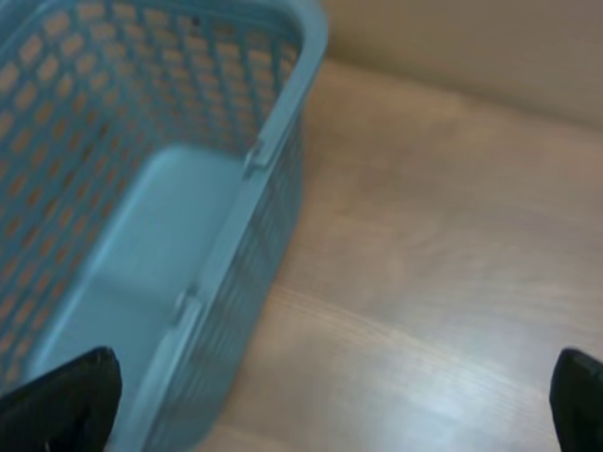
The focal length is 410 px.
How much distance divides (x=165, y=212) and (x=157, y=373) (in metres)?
0.40

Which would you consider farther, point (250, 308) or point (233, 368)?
point (233, 368)

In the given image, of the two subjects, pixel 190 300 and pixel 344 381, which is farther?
pixel 344 381

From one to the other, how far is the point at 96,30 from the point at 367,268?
1.287ft

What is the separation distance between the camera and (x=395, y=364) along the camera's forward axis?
0.46 m

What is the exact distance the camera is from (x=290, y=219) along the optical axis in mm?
464

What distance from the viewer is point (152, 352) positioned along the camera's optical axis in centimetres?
49.8

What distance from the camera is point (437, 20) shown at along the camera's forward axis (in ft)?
1.80

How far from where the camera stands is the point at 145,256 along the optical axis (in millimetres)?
551

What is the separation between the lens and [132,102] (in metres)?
0.51

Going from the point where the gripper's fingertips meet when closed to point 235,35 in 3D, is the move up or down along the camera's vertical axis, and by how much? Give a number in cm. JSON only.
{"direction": "up", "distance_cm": 20.7}

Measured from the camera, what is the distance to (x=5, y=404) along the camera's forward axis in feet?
0.23

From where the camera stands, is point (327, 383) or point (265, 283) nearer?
point (265, 283)

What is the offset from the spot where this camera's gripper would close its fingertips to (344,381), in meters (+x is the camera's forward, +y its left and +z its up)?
(0.368, -0.044, -0.143)

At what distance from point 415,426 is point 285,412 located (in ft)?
0.47

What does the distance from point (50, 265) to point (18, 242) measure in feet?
0.19

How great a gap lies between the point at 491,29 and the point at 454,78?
0.329 ft

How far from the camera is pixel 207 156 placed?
60.1 cm

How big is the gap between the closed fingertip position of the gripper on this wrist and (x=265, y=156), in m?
0.19

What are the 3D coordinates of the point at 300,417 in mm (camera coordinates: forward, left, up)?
(453, 0, -213)

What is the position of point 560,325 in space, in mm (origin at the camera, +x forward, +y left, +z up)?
(461, -309, -119)

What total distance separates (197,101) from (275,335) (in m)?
0.30

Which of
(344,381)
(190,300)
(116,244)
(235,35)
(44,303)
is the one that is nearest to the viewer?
(190,300)

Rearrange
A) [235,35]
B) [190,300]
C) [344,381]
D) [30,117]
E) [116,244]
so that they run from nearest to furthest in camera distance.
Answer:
1. [190,300]
2. [235,35]
3. [30,117]
4. [344,381]
5. [116,244]

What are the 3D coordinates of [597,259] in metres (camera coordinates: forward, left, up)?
(0.489, -0.376, -0.042)

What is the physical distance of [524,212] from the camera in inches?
20.72

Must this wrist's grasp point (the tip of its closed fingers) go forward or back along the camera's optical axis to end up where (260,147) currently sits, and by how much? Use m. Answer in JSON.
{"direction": "forward", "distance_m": 0.174}
